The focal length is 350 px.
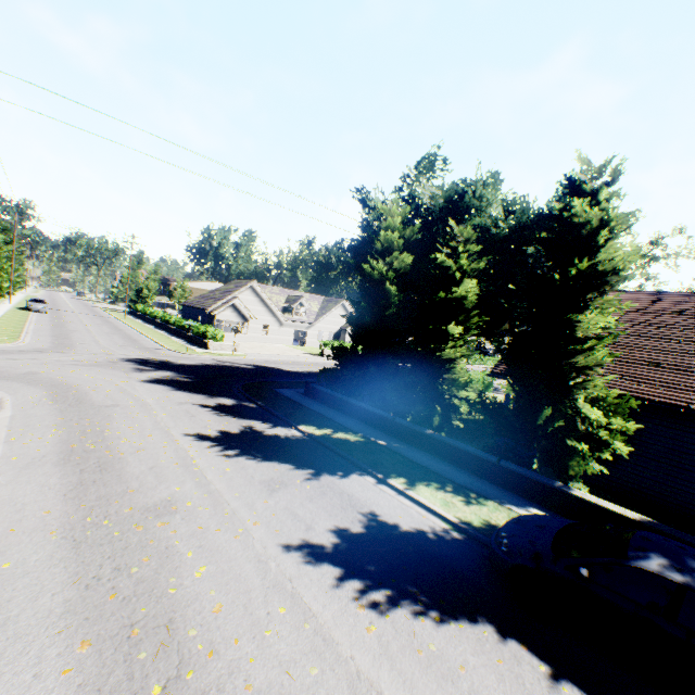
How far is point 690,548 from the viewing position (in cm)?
573

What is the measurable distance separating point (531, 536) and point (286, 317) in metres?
42.6

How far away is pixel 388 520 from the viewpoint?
8289 millimetres

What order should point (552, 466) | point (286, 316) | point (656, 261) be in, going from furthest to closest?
1. point (286, 316)
2. point (656, 261)
3. point (552, 466)

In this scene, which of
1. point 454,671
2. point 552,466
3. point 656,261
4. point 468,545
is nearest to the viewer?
point 454,671

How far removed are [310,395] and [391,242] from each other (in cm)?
912

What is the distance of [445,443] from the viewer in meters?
12.7

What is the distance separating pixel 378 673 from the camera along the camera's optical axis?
15.1 feet

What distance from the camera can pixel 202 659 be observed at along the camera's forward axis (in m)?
4.45

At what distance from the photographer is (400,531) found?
26.0 feet

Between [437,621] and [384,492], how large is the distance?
13.6ft

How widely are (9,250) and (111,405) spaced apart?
201 ft

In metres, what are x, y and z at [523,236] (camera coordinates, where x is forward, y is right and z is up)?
(16.88, 8.57, 5.41)

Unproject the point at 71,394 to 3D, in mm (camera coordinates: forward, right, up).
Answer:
(13859, -11023, -1884)

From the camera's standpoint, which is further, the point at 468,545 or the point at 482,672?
the point at 468,545

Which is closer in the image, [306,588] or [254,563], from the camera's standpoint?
[306,588]

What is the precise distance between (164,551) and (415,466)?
7.71m

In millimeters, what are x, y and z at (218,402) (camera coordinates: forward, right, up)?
(15930, -5899, -2514)

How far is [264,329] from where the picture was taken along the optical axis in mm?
45594

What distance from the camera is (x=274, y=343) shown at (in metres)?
46.9

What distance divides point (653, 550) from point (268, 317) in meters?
43.6

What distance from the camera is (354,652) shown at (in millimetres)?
4855

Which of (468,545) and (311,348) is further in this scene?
(311,348)
